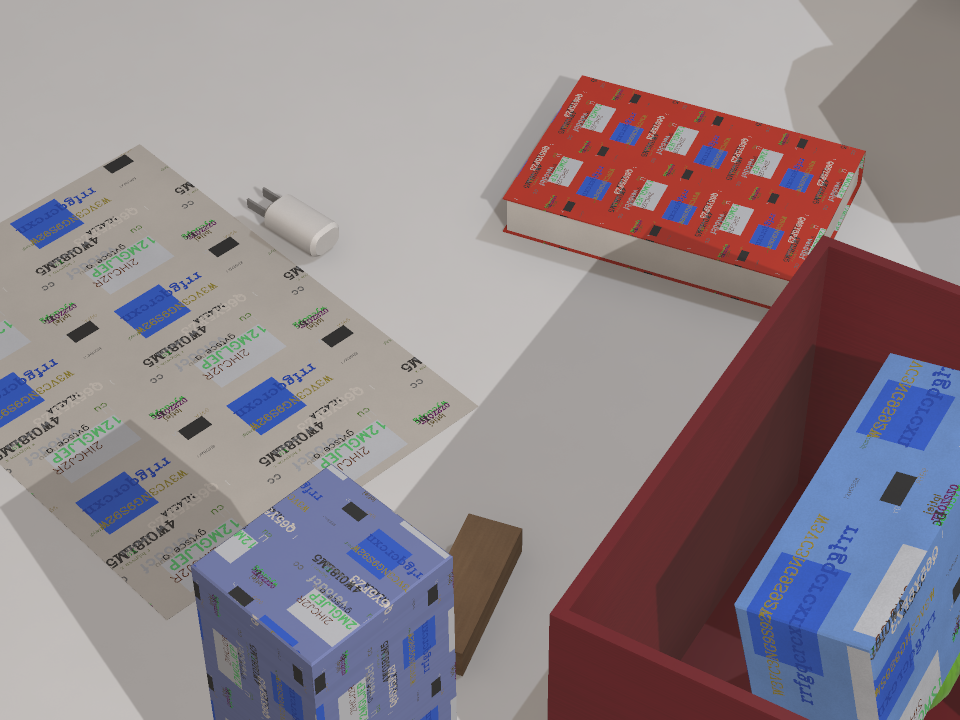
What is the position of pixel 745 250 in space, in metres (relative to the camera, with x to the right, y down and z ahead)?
(0.147, -0.061, 1.314)

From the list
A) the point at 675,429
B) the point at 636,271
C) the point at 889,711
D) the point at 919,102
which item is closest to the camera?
the point at 889,711

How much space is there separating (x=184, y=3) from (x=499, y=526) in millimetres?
496

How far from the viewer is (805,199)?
4.407ft

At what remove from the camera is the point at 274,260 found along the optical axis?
1349 millimetres

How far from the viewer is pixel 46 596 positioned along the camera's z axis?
1.180m

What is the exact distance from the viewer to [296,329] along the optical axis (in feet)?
4.298

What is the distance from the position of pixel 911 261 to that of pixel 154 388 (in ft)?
1.413

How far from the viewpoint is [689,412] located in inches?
49.77

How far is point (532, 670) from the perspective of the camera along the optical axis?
1146mm

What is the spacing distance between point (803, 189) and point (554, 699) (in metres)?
0.455

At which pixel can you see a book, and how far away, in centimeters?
(682, 191), 134.9 centimeters

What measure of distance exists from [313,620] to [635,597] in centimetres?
18.2

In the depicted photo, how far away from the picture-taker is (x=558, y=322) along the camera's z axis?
1313mm

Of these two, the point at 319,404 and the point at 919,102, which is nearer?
the point at 319,404

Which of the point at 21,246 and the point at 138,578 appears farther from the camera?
the point at 21,246

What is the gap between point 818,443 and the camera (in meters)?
1.196

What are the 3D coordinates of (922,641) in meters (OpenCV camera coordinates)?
(0.187, 0.119, 1.002)
